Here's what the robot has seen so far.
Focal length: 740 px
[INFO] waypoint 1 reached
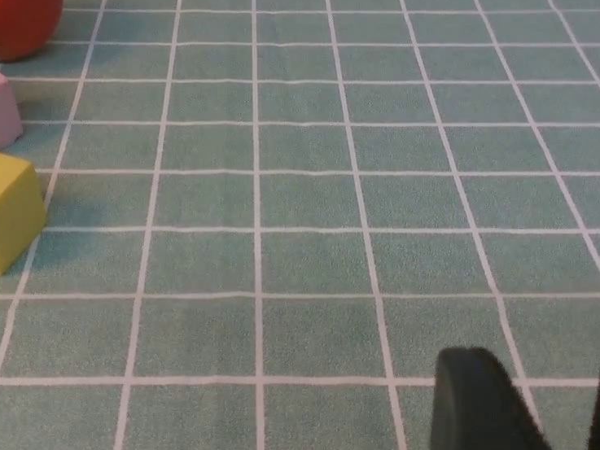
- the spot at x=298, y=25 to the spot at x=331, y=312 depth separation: 0.166 m.
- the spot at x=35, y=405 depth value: 0.260 m.
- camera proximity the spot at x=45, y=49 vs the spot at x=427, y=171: The spot at x=427, y=171.
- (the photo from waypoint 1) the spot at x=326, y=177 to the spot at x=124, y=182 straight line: 0.097 m.
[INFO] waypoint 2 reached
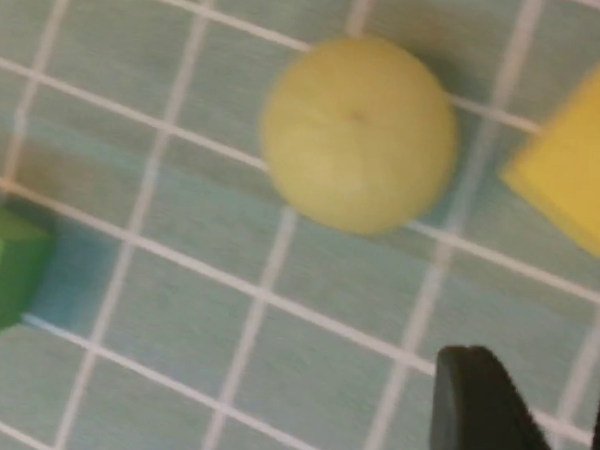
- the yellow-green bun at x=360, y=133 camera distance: 0.202 m.
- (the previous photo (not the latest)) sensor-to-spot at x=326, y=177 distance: 0.358 m.
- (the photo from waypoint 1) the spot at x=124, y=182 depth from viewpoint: 0.350 m.
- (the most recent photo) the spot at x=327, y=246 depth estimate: 0.243 m.
